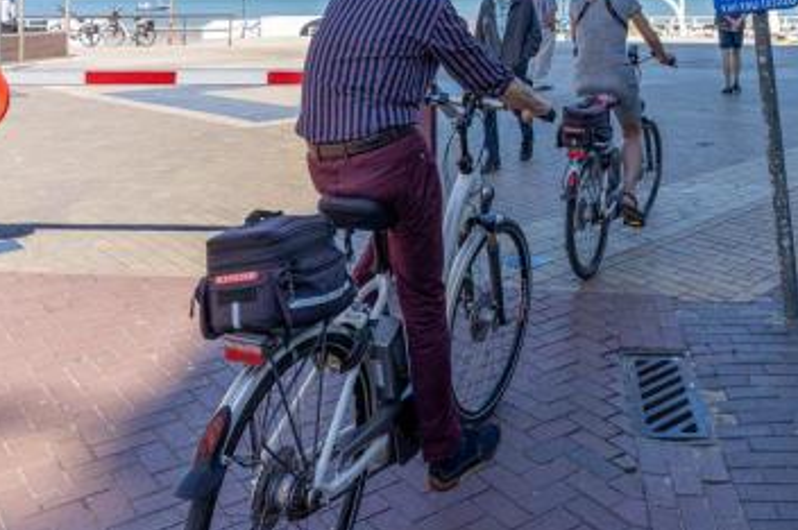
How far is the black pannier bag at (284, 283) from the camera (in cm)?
240.4
